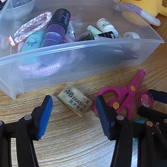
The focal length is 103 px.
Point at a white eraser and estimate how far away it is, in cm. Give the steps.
Pixel: (75, 103)
Edge pixels: (63, 89), (88, 110)
Size in the image = √((88 − 63)² + (110 − 89)²) = 33 px
True size ≈ 4.2 cm
Distance from the camera = focal length × true size / size in the image = 103 × 4.2 / 33 = 13.1 cm
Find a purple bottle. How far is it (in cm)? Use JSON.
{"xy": [56, 29], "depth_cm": 10.6}
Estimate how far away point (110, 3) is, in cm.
20.5
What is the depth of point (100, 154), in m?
0.095
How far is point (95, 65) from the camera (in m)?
0.123
